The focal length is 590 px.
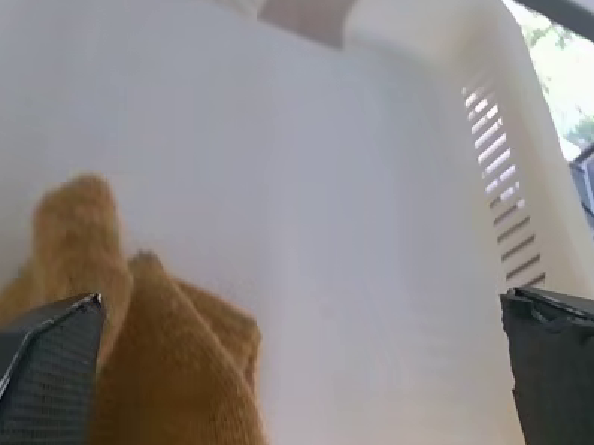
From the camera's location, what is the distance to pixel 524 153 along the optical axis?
0.919 feet

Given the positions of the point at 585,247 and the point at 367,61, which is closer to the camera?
the point at 585,247

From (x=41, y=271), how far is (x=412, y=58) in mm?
261

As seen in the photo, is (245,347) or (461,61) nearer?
(245,347)

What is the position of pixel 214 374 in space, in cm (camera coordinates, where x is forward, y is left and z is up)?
(13.3, 1.9, -3.5)

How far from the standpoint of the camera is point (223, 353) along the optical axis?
0.138 metres

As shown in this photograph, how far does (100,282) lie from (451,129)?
249 mm

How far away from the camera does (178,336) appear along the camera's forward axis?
0.136m

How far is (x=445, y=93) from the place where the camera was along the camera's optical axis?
0.338 metres

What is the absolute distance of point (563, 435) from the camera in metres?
0.083

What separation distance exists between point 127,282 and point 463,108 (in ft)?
0.803

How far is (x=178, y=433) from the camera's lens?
0.126 metres

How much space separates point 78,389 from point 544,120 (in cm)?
27.6

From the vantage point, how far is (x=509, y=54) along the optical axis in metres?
0.317

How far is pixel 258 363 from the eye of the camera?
0.645ft

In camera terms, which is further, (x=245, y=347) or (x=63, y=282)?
(x=245, y=347)

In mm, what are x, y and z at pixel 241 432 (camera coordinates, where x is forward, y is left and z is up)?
(127, 12, -46)
